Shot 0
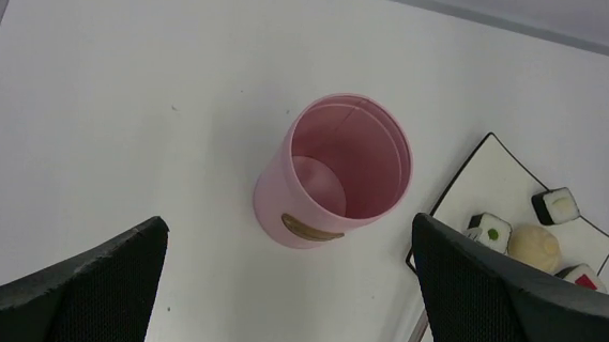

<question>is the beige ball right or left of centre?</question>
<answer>right</answer>
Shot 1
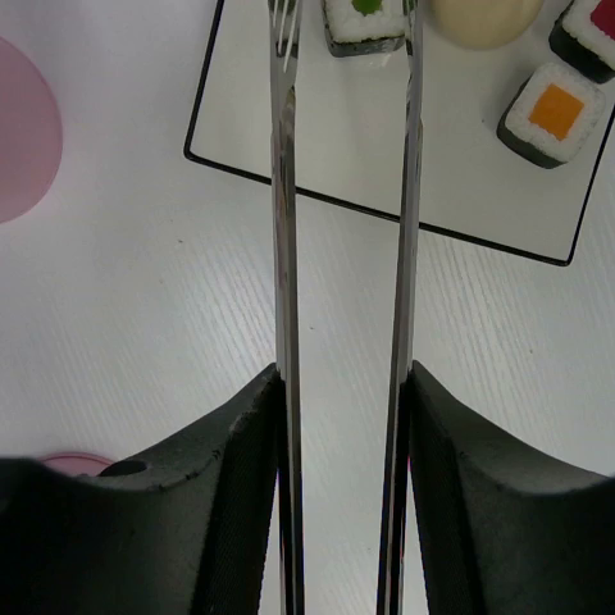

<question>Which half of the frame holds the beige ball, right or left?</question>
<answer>right</answer>
